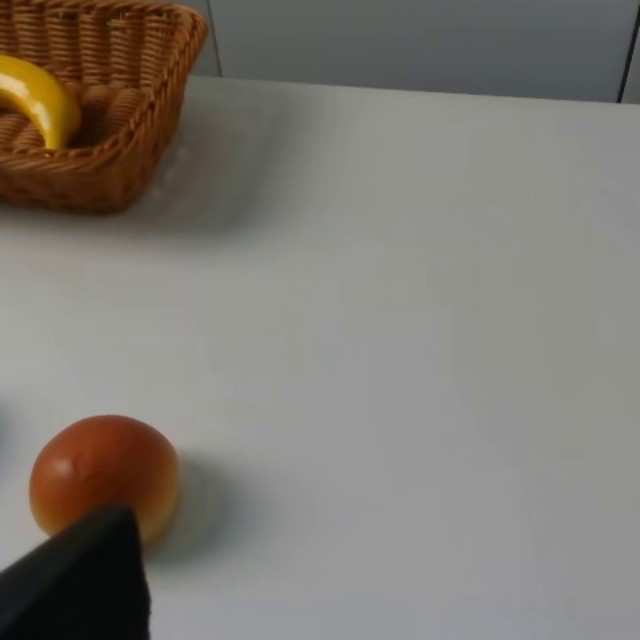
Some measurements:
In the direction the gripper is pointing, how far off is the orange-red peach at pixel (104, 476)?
21.2 cm from the fingertips.

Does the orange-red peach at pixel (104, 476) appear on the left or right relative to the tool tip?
Left, I think.

